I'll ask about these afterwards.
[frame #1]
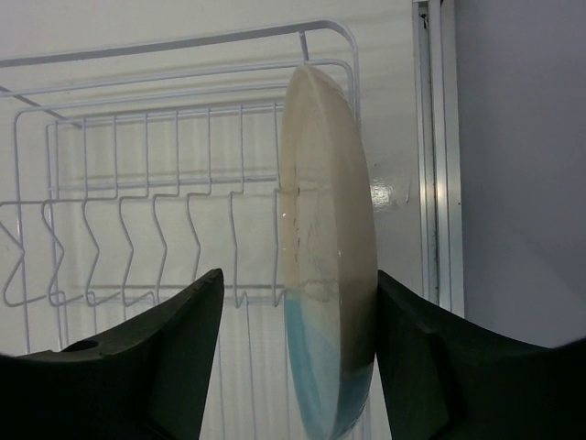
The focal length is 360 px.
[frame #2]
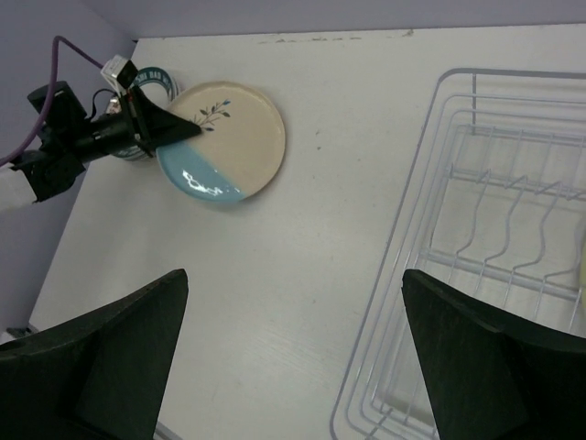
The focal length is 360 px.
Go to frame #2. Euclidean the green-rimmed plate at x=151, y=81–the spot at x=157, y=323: 75.0 centimeters
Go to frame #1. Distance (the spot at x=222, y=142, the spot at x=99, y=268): 17.8 centimeters
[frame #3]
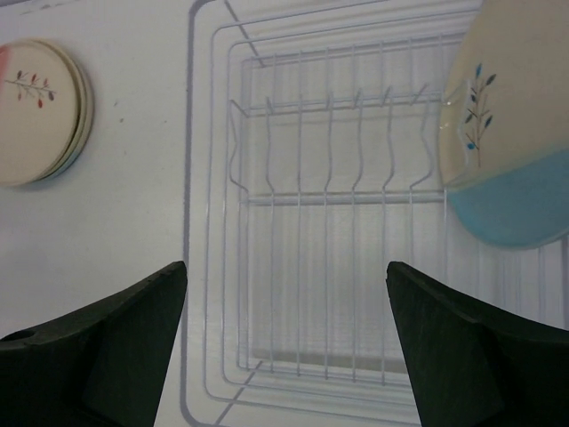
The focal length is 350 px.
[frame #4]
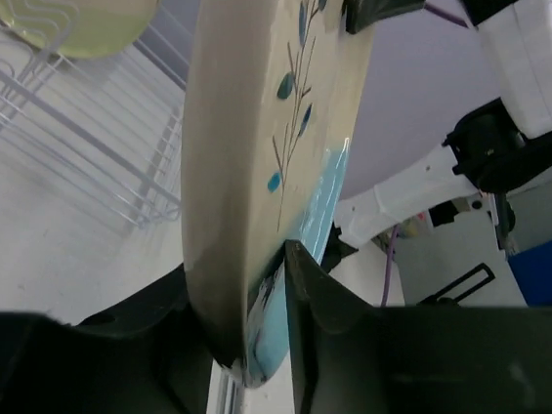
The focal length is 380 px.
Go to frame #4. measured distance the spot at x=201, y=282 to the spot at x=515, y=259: 255.2 centimeters
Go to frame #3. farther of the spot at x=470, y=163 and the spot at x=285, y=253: the spot at x=285, y=253
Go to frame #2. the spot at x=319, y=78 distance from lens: 58.9 centimeters
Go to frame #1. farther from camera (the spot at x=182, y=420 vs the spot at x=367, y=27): the spot at x=367, y=27
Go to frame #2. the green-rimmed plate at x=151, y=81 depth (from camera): 74.3 centimeters
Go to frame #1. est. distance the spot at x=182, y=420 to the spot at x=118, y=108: 33.1 centimeters
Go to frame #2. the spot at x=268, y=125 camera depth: 60.1 centimeters
